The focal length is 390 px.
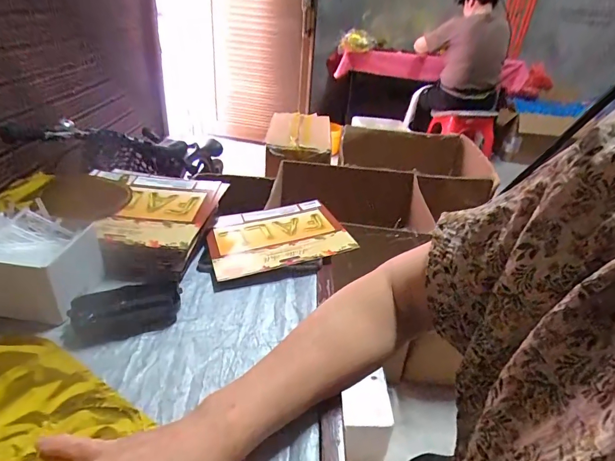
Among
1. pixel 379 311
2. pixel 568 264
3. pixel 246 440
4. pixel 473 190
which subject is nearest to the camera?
pixel 568 264

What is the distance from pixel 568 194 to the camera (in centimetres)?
24.7

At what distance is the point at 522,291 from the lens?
0.900ft

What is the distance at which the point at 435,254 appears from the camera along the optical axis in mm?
349

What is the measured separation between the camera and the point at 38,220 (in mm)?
451

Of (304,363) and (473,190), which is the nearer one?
(304,363)

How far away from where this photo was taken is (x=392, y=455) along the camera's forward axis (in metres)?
1.04

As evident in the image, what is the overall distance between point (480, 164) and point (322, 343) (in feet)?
5.99

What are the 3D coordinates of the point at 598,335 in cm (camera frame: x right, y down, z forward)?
(17.3, 6.2, 23.4)

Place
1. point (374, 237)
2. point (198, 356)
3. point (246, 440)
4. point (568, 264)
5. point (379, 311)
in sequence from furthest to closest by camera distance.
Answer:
point (374, 237) > point (198, 356) > point (379, 311) > point (246, 440) > point (568, 264)

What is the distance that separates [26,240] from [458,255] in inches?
17.47

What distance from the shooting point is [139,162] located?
1.16m

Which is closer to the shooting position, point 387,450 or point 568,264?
point 568,264

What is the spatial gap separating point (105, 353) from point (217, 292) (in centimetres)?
13.6

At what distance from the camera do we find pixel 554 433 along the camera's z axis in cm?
23.1

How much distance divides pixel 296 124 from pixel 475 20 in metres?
1.46

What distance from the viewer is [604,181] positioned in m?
0.23

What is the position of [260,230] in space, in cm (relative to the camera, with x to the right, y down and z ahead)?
(-7.1, 0.0, 59.0)

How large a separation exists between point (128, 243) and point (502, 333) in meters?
0.42

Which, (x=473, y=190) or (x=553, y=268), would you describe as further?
(x=473, y=190)

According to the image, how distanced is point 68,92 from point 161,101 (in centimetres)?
49.5

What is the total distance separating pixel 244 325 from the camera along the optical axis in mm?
445

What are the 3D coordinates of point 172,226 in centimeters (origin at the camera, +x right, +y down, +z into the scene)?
(-17.6, -0.5, 51.4)
